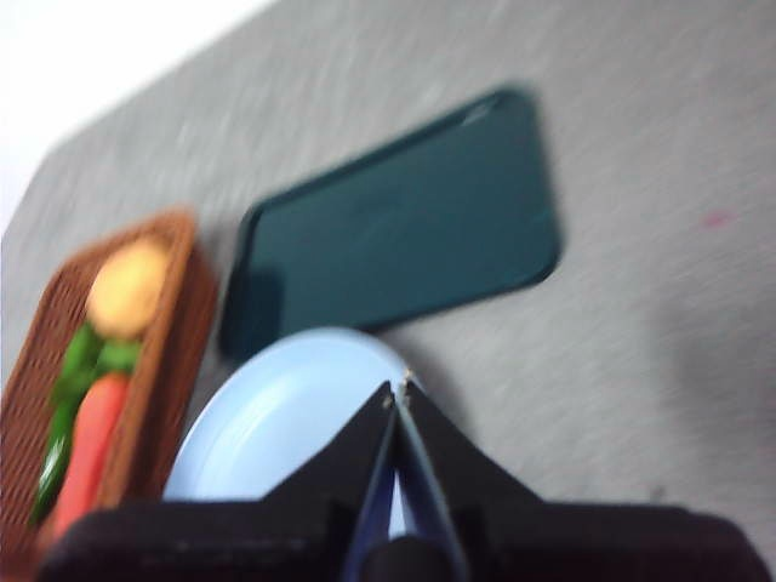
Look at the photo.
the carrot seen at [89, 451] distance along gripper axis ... 20.8 cm
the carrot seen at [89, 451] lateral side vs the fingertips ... Left
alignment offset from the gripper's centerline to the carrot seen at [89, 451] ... Left 21.3 cm; down 16.9 cm
